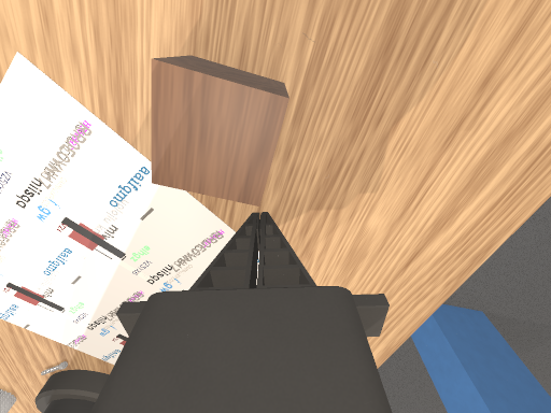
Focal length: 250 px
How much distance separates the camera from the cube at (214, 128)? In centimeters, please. about 8.2 centimetres
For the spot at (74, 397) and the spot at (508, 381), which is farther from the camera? the spot at (508, 381)
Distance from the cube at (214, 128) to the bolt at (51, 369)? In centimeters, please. about 31.5 centimetres
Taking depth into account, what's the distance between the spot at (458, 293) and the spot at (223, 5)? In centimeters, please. about 185.8 centimetres
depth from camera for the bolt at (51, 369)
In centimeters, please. about 24.2 centimetres
